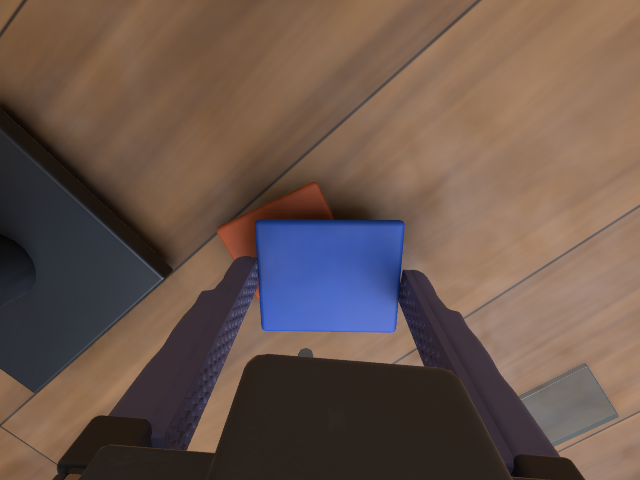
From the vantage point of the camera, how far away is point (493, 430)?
78 millimetres

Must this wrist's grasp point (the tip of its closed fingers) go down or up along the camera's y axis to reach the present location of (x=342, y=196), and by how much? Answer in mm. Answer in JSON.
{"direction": "up", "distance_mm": 42}

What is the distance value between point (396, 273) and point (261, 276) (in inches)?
2.57

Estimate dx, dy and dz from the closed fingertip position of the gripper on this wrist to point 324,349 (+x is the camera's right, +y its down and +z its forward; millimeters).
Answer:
(-2, 48, 38)

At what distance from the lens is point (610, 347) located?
0.200 meters

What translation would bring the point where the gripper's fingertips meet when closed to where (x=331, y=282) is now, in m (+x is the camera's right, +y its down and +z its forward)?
(0.001, 0.001, -0.005)

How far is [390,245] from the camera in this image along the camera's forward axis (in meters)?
0.156

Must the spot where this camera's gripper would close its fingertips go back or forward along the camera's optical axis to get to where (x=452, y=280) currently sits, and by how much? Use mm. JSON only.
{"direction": "forward", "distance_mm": 20}

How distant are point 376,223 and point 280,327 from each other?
2.84 inches

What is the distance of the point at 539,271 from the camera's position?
0.184 m

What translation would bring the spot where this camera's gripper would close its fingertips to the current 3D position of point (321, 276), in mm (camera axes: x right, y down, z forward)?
(-4, -2, -6)

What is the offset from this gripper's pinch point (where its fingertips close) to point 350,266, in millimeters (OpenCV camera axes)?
(10, -7, -8)

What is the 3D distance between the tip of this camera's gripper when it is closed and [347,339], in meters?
0.055

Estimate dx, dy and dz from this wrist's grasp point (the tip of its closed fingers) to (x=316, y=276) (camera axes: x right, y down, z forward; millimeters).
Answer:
(-6, -2, -6)

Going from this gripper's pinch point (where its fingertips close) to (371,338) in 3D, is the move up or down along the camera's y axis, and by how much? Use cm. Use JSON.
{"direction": "down", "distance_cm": 4.0}

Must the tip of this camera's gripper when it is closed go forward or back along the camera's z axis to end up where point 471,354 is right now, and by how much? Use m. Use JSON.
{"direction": "back", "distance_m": 0.064}

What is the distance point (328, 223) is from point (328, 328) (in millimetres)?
56

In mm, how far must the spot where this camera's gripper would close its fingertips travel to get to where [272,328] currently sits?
39

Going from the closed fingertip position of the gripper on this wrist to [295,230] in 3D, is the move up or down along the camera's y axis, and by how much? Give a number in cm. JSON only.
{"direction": "up", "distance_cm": 2.4}

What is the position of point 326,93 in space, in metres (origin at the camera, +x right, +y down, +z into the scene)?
(0.003, -0.069, 0.157)
